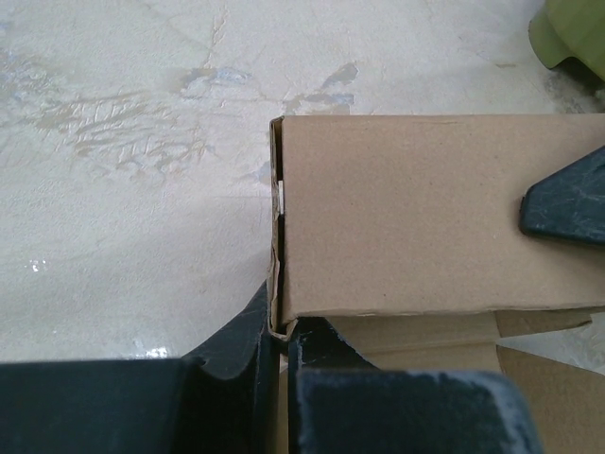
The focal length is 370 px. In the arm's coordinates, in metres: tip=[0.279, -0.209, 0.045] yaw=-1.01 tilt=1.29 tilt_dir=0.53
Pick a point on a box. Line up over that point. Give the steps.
Box: pixel (395, 208)
Going straight down, the gripper lands at: (288, 290)
Offset right in the image: about 0.024 m
Offset up in the image: about 0.005 m
Image right, in the arm's axes = (cos(yaw), sin(yaw)) = (cos(-1.01), sin(-1.01)) = (0.532, -0.847)
Image up, in the arm's axes = (-sin(yaw), cos(yaw)) = (0.847, 0.532)
Move = offset right * image right + offset up * image up = 0.024 * (0.532, -0.847) + 0.005 * (0.847, 0.532) = (0.017, -0.018) m
New position = tip + move = (0.279, -0.209) + (0.017, -0.018) = (0.296, -0.227) m
Length of the move = sqrt(0.017^2 + (-0.018)^2) = 0.025 m
Lined up to begin with (within 0.02 m)? 0.025 >= 0.02, so no
